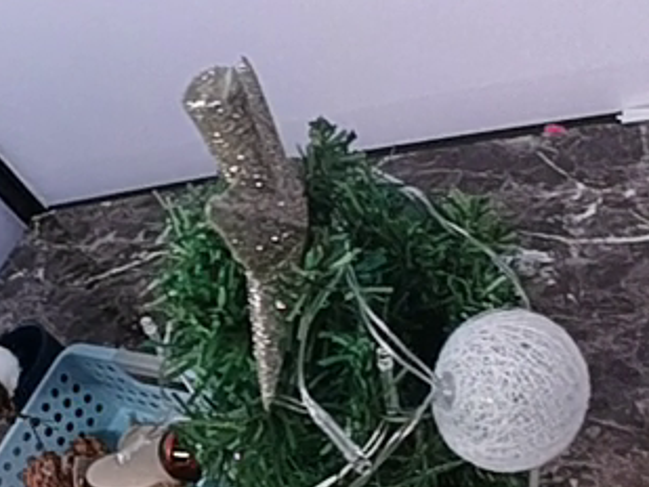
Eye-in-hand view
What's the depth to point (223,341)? Close to 8.8in.
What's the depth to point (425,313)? Close to 10.0in.
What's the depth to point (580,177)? Close to 22.4in.
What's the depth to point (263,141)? Close to 8.0in.
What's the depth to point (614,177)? Close to 21.7in.
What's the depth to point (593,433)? Close to 16.7in.
